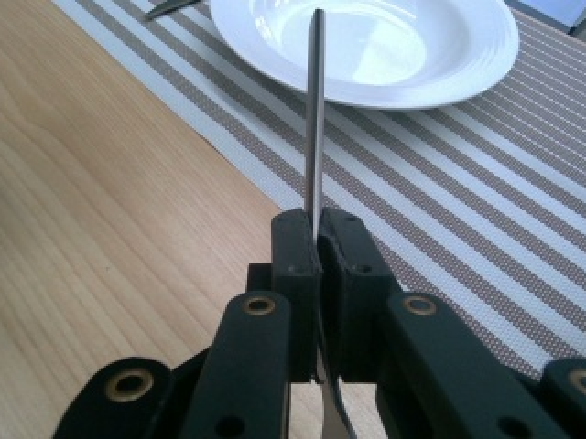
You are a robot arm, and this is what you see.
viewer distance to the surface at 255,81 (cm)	27.6
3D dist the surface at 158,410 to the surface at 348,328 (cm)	3.9
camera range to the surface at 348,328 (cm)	7.8
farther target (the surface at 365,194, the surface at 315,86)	surface at 365,194
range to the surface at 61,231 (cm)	20.2
